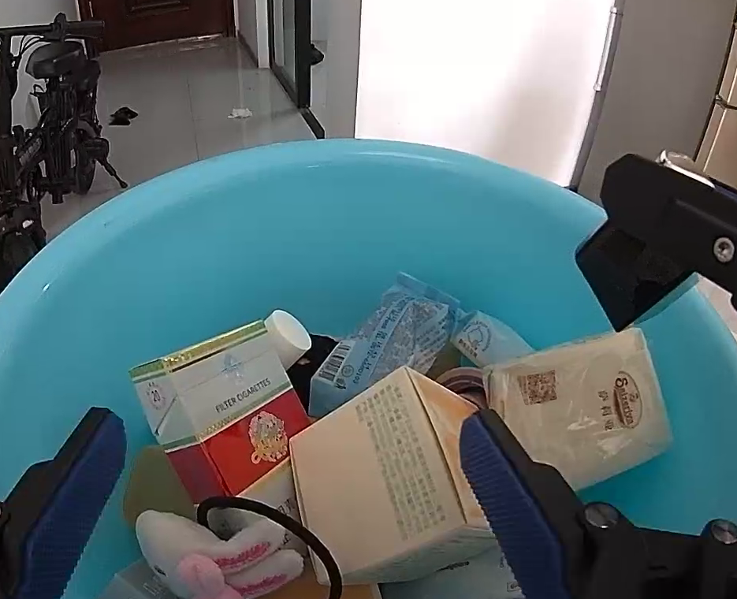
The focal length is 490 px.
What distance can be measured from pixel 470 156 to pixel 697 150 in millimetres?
1445

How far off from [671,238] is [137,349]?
0.666 feet

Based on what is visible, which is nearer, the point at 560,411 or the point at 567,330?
the point at 560,411

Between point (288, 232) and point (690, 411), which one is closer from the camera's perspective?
point (690, 411)

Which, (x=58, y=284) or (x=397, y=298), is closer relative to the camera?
(x=58, y=284)

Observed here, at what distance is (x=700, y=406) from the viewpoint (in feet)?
0.541

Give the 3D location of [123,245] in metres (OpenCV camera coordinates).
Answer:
(-0.105, -0.023, 0.189)

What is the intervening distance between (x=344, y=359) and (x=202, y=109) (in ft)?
7.951

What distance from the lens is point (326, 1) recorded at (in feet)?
6.240

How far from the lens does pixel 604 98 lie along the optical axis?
1513 millimetres

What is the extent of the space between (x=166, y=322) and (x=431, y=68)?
132.2cm

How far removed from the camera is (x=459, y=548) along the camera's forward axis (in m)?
0.143

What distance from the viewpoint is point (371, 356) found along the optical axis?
221 mm

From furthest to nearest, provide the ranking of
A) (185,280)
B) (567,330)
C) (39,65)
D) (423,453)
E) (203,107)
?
(203,107)
(39,65)
(567,330)
(185,280)
(423,453)

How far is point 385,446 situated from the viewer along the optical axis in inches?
5.93

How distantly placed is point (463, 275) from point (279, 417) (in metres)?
0.134

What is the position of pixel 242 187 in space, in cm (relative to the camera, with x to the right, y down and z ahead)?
(-6.1, -5.5, 22.7)

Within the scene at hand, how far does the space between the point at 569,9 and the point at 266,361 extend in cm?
162.1

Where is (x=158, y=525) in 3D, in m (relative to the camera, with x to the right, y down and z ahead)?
(-0.064, 0.073, 0.132)

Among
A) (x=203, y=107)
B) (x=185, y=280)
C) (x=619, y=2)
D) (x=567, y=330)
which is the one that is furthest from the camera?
(x=203, y=107)

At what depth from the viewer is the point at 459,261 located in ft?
0.850

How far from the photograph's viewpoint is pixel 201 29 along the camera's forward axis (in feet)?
10.474

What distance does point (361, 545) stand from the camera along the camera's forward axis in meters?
0.137
